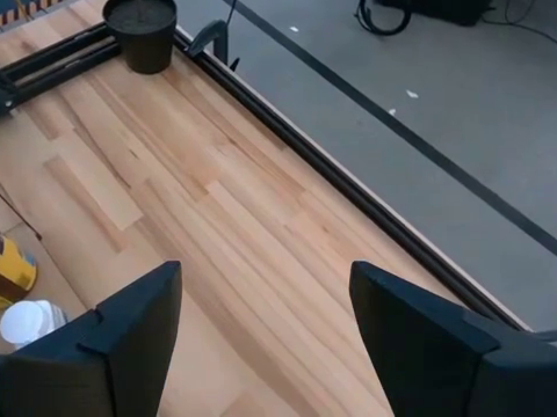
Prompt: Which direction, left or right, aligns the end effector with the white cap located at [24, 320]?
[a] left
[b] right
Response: a

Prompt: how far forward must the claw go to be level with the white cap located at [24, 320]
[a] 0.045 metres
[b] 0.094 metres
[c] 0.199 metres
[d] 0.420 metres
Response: c

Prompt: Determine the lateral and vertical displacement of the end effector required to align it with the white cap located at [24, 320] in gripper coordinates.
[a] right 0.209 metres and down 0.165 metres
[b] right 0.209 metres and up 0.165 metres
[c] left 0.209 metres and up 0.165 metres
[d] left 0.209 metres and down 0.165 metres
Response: d

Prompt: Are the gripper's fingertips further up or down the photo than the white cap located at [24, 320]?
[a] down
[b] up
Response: b

